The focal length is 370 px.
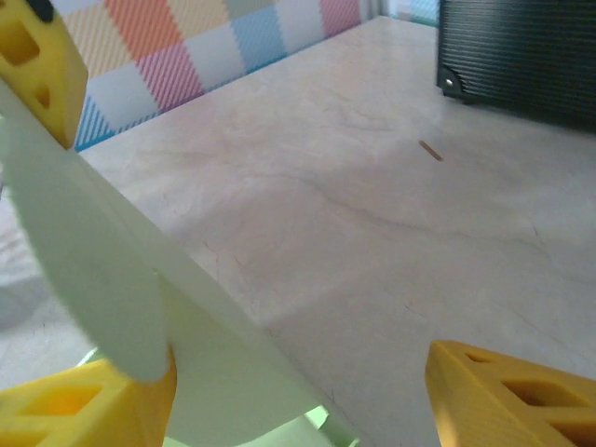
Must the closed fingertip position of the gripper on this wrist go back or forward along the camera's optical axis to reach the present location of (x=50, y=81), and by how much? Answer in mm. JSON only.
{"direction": "forward", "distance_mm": 20}

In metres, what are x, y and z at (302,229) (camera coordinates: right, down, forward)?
(0.008, 0.004, 0.332)

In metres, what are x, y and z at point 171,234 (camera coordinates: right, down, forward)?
(-0.124, 0.010, 0.371)

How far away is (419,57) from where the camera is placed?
0.519 metres

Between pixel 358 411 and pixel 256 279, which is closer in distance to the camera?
pixel 358 411

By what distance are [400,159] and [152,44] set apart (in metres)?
0.460

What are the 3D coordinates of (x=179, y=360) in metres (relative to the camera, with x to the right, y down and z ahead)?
(-0.031, 0.036, 0.097)

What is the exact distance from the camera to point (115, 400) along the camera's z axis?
0.215 ft

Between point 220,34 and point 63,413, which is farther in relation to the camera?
point 220,34

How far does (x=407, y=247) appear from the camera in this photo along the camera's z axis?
0.951 feet

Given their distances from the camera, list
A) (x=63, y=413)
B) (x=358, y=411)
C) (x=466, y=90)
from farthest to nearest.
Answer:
1. (x=466, y=90)
2. (x=358, y=411)
3. (x=63, y=413)

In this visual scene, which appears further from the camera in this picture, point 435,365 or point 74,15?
point 74,15

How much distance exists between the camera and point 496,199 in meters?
0.302

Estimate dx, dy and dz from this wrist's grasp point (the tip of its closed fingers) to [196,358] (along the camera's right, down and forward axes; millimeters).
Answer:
(-28, 2, 8)

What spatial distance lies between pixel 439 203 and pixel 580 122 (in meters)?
0.148

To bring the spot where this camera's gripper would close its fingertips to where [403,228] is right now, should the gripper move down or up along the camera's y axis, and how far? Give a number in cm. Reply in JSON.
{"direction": "up", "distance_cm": 3.2}

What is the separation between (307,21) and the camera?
2.250 feet

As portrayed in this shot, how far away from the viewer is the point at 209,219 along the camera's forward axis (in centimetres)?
37.4

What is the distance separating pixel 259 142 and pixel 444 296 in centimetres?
29.6

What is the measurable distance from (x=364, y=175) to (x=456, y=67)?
15.1 cm

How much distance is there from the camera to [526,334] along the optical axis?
0.726ft

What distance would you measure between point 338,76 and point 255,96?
0.128 m

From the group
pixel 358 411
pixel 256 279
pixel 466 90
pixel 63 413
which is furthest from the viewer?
pixel 466 90

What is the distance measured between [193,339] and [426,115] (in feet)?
1.296

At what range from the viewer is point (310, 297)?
0.914 feet

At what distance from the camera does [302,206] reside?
35.4cm

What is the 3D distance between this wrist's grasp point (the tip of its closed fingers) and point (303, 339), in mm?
169
